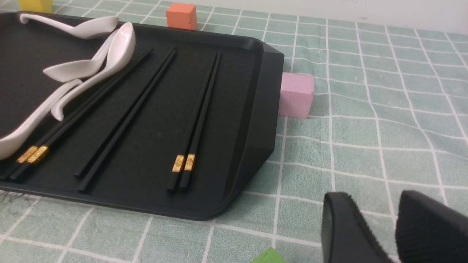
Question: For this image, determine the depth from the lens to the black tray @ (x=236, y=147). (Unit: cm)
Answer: Roughly 31.4 centimeters

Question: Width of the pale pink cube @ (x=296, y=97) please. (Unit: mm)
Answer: Roughly 34 millimeters

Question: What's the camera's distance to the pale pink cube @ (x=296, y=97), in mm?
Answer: Roughly 347 millimeters

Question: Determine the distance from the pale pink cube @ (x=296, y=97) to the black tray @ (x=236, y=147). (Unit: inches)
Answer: Roughly 3.5 inches

